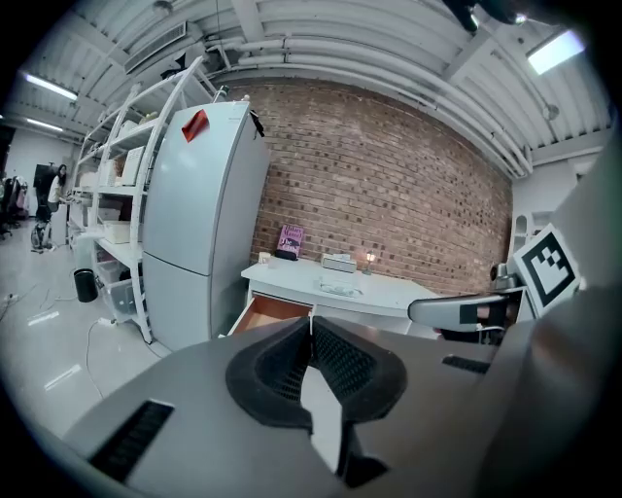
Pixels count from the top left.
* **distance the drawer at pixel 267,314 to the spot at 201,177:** 730 millimetres
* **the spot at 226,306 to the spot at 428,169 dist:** 2035 millimetres
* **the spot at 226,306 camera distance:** 830 millimetres
